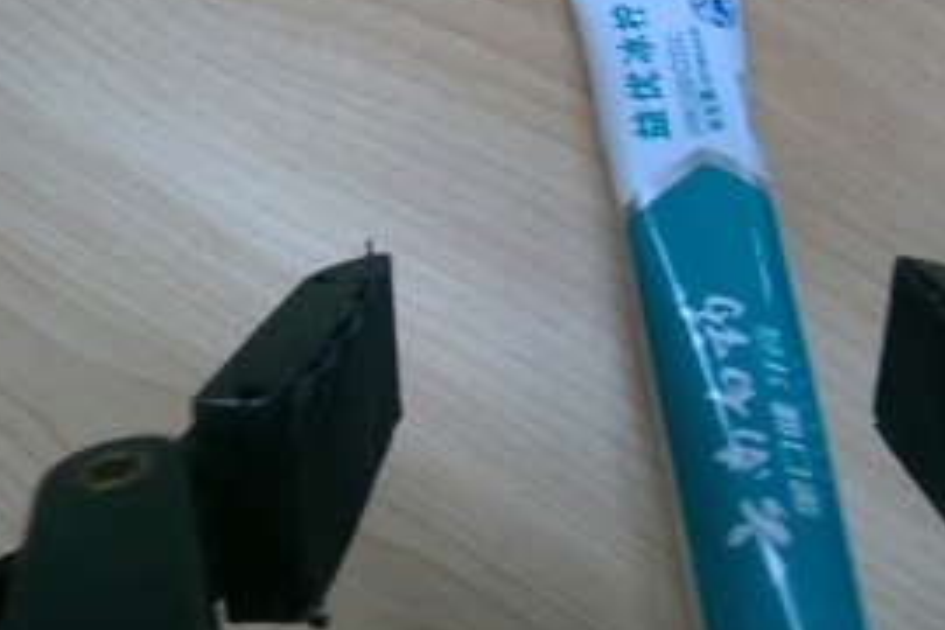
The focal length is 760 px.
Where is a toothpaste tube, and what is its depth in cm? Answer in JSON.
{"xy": [652, 1], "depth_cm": 18.3}
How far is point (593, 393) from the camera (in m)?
0.164
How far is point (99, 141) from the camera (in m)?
0.169
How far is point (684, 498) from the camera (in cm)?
14.3
